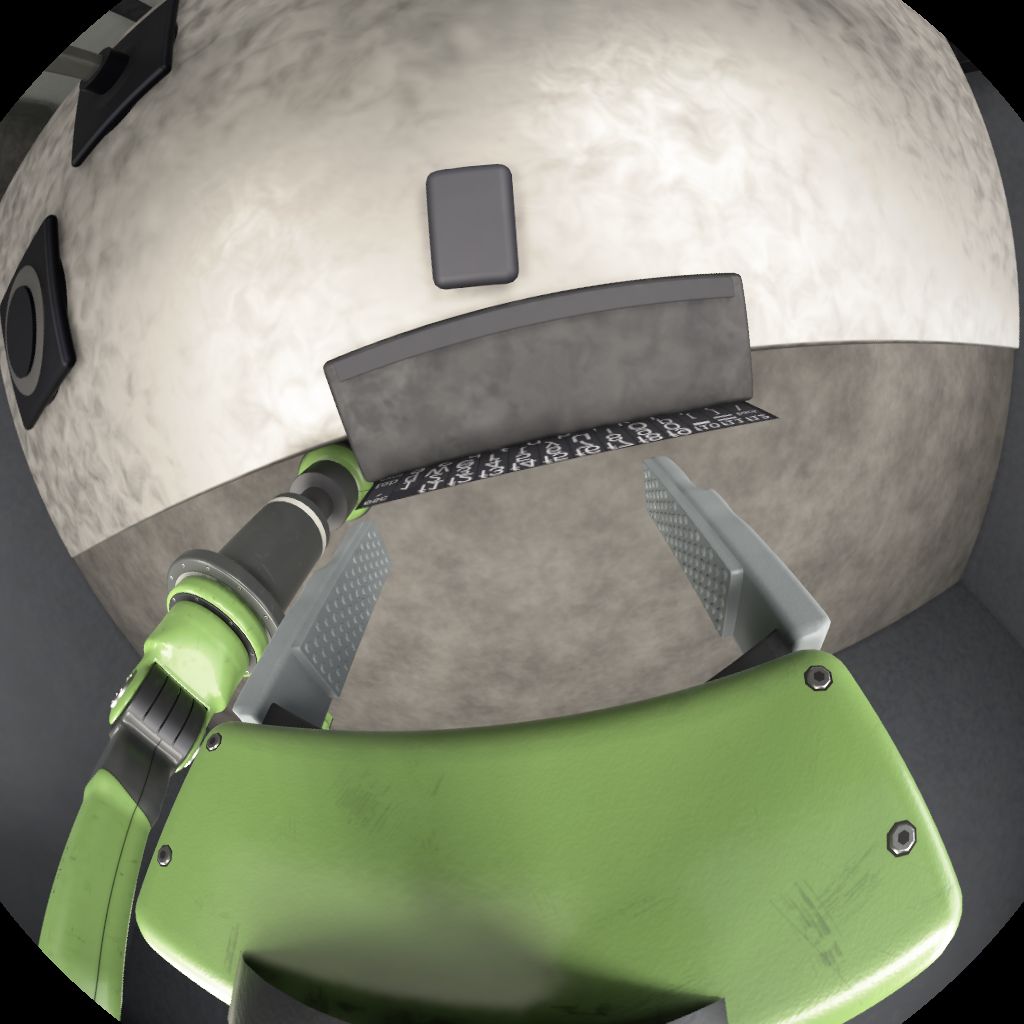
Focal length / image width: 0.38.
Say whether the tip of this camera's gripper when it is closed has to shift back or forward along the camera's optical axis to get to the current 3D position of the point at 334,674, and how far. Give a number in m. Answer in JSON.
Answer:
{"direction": "back", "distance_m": 0.050}

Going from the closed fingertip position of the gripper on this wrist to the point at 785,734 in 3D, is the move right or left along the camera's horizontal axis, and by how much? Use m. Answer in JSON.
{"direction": "right", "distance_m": 0.032}

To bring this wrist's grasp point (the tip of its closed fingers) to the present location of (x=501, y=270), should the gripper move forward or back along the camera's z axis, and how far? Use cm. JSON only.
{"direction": "forward", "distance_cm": 18.8}

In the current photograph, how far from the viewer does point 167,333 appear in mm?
356

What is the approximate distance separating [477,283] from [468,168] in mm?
131

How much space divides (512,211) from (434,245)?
0.09 metres

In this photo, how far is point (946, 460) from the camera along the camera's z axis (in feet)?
3.89

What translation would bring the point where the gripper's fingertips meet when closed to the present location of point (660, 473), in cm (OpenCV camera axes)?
(5.1, -1.4, -2.4)

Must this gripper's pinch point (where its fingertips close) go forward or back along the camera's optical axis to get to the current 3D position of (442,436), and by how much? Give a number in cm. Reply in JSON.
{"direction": "forward", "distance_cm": 28.2}

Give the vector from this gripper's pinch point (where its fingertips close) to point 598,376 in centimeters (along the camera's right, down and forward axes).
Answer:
(9.5, -14.8, 25.0)

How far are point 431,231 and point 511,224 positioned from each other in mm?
81

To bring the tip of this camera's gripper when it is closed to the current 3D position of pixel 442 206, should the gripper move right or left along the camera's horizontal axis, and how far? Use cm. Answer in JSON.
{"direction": "left", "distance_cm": 6.8}

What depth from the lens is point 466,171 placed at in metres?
0.28

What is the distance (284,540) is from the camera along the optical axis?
1.361 feet

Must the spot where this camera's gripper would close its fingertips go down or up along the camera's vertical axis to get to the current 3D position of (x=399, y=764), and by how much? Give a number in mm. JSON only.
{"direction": "down", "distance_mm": 31}

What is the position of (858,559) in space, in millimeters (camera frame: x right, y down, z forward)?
(1849, 253, 1476)

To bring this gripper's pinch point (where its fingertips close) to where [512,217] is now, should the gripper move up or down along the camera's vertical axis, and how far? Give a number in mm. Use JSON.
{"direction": "up", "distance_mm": 297}

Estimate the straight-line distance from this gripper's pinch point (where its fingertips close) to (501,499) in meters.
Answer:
1.17

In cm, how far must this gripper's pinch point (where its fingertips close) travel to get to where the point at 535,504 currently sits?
117.7

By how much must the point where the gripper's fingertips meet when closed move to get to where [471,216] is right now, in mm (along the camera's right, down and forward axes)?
(-39, -294, 160)
